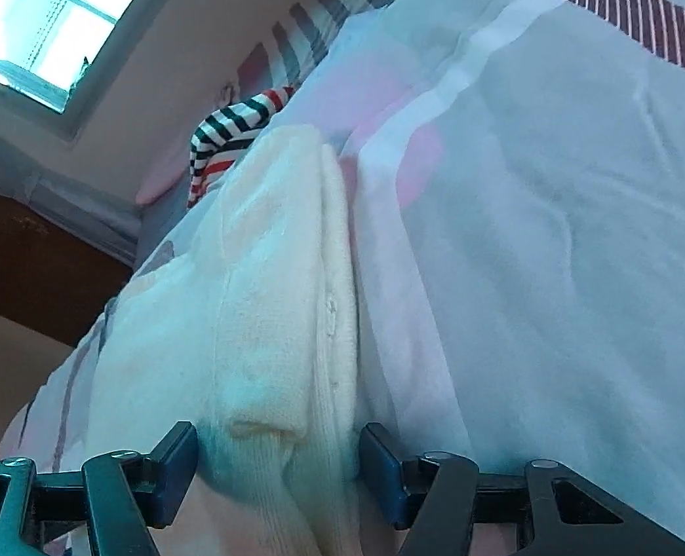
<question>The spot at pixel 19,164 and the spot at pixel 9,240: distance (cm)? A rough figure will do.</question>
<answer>Close to 44cm.</answer>
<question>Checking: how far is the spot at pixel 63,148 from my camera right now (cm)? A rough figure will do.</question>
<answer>Roughly 175cm from the viewpoint.</answer>
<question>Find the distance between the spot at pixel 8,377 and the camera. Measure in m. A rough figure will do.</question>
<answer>2.08m from the camera.</answer>
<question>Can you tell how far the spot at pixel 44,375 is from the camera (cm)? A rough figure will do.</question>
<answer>It's roughly 224cm from the lens.</answer>
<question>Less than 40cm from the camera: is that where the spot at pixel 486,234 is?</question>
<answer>Yes</answer>
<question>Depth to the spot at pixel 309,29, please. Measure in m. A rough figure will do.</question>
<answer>Roughly 1.26m from the viewpoint.</answer>
